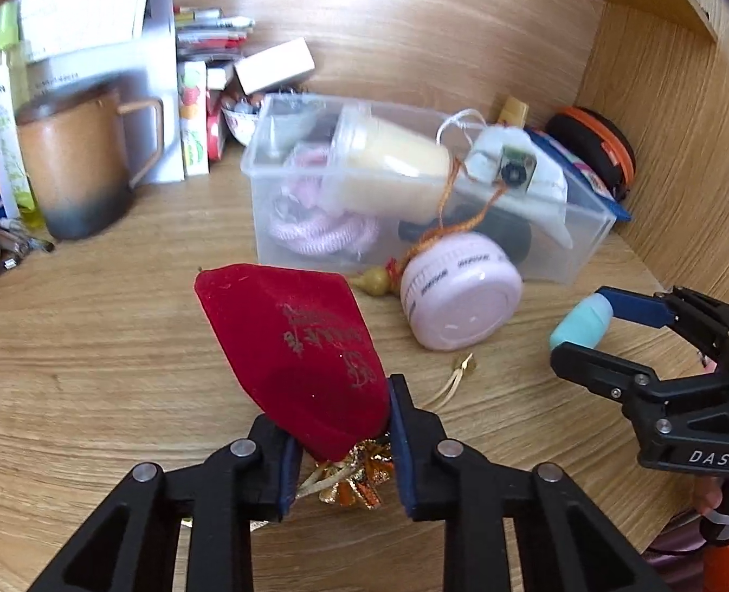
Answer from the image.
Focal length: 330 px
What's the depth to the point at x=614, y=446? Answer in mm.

150

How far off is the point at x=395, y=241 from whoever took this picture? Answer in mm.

191

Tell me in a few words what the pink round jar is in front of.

A clear plastic container

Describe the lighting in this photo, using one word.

Bright

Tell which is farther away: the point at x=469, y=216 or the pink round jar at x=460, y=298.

point at x=469, y=216

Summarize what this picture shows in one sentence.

A black gripper holds a red pouch over a wooden surface, with a pink round jar, a clear bin of assorted items, a brown mug and a second gripper holding a light blue object nearby.

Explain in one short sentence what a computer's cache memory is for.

It keeps frequently used data close to the processor so it can be accessed faster.

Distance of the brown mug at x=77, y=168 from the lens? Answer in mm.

150

